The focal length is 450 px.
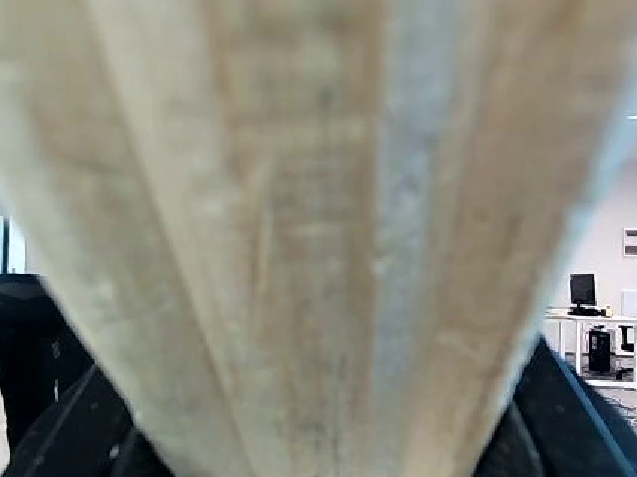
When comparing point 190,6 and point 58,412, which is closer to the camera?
point 190,6

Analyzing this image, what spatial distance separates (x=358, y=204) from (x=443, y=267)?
0.01 metres

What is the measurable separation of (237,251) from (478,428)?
40 millimetres

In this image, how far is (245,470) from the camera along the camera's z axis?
6.2cm

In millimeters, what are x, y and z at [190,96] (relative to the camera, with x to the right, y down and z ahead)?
(-11, -13, 41)

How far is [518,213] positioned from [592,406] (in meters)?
0.03

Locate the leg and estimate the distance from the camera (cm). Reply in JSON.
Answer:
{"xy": [302, 167], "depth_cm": 4.3}

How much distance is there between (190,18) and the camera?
0.04 metres

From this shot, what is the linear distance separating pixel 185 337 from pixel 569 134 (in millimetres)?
46

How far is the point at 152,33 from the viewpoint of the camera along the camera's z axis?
39mm

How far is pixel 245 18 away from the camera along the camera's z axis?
0.126 ft

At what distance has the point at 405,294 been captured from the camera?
0.05m

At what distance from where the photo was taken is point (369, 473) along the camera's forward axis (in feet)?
0.20

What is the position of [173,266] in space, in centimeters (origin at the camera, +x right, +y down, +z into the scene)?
(-1.6, 0.3, 4.9)

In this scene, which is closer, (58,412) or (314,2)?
(314,2)

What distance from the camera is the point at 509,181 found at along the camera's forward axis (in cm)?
4.4

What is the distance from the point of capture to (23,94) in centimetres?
4.1
